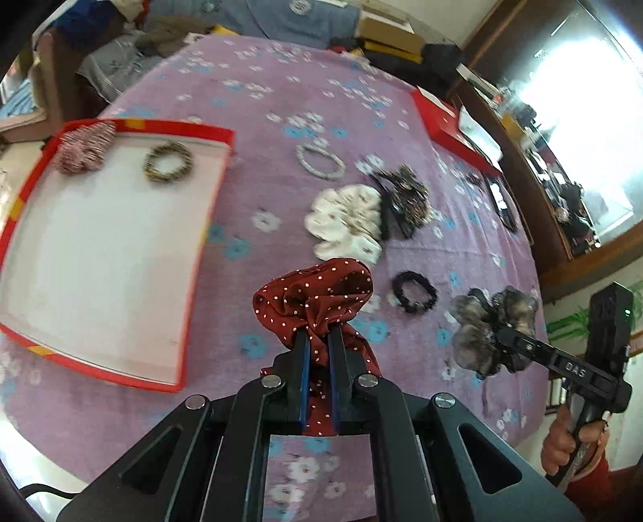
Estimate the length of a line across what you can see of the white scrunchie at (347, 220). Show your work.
Actual size ≈ 7.9 cm
Opposite edges: (304, 226), (380, 225)
Size in pixels = sqrt((380 - 304)^2 + (226 - 225)^2) = 76 px
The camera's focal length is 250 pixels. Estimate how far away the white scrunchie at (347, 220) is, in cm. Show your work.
Depth = focal length * actual size / size in pixels = 250 * 7.9 / 76 = 26.0 cm
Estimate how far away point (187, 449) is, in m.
0.04
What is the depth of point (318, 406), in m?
0.10
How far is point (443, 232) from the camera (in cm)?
32.9
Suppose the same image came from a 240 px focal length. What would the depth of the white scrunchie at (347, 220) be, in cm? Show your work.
Depth = focal length * actual size / size in pixels = 240 * 7.9 / 76 = 24.9 cm
